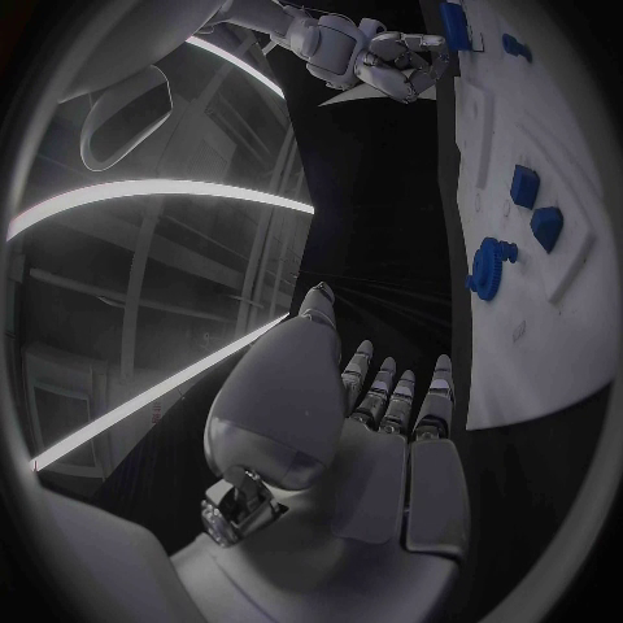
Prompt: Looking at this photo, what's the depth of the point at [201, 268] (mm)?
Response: It's about 1800 mm away.

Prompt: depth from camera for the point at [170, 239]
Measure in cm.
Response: The camera is 139.3 cm from the point at [170, 239].

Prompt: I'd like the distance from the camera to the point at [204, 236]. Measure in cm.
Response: Maybe 177.6 cm.

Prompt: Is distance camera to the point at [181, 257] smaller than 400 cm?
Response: Yes

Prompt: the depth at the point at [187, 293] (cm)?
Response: Approximately 166.3 cm.

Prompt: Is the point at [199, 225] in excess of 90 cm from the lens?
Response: Yes

